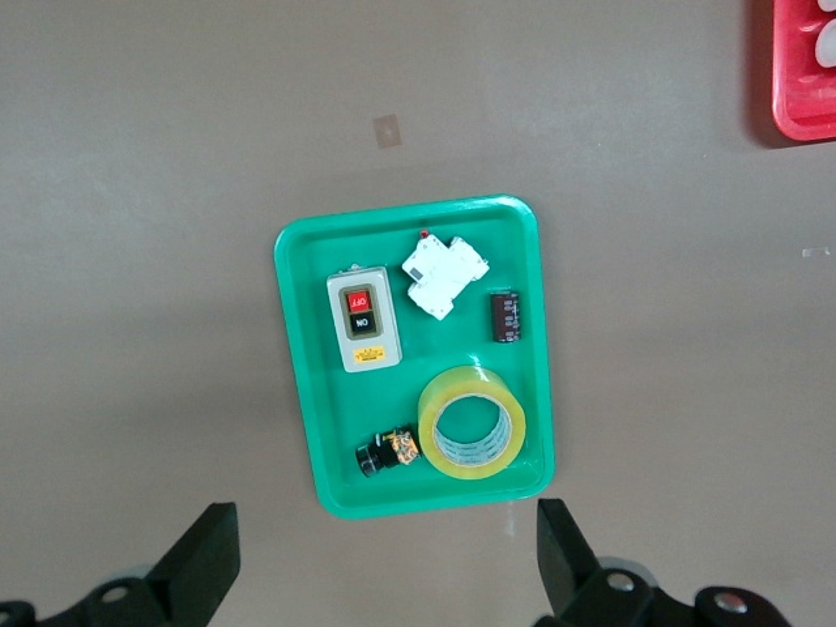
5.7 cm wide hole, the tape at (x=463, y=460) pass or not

No

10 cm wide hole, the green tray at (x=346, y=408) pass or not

No

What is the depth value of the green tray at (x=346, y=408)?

56.7 cm

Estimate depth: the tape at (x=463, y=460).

53.8 cm

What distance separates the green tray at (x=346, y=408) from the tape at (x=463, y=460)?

14.0 cm

